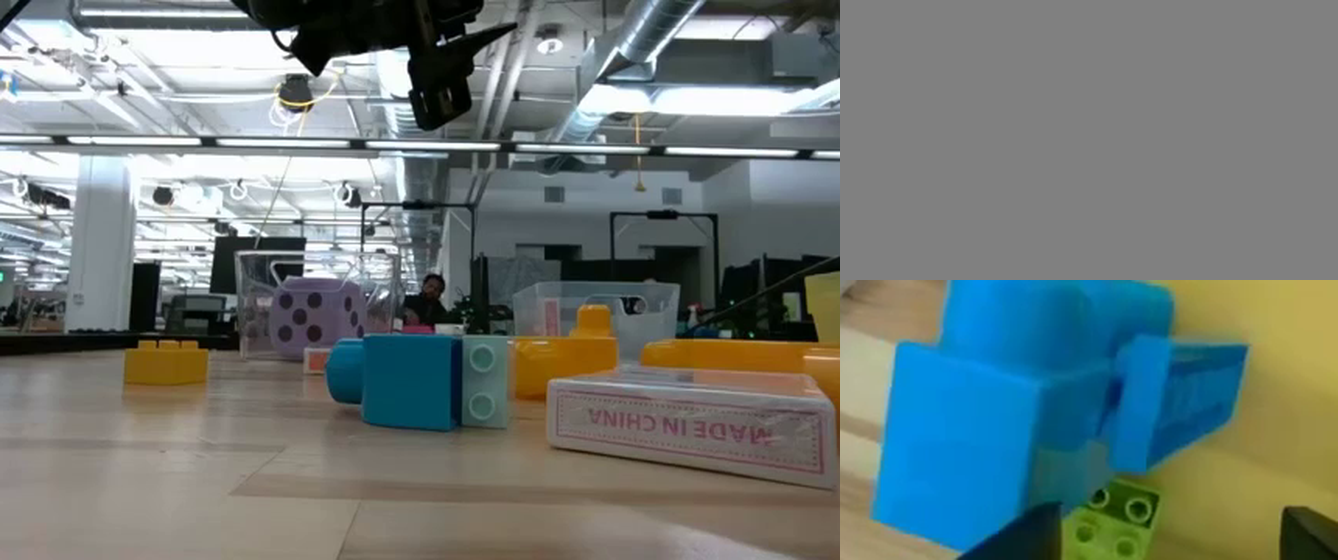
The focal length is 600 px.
the surface at (853, 338) camera range = 0.255 meters.
the surface at (960, 533) camera range = 0.116 meters.
the big blue toy at (1026, 406) camera range = 0.108 meters.
the surface at (1095, 480) camera range = 0.140 meters.
the surface at (981, 413) camera range = 0.111 meters.
the surface at (1241, 341) camera range = 0.226 meters.
the surface at (841, 544) distance from viewpoint = 0.276 meters.
